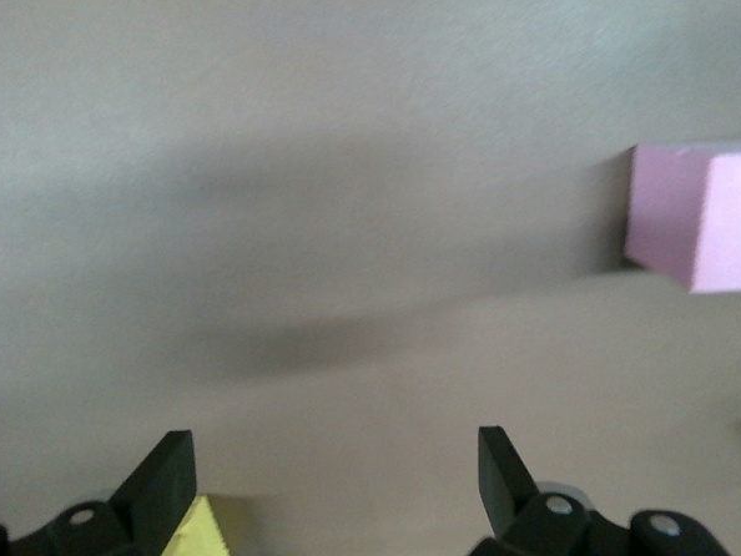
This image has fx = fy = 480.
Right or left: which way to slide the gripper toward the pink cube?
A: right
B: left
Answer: A: right
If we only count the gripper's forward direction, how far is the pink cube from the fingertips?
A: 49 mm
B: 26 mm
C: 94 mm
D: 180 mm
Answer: A: 49 mm
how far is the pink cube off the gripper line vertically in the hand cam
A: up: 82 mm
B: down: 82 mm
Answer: A: up: 82 mm
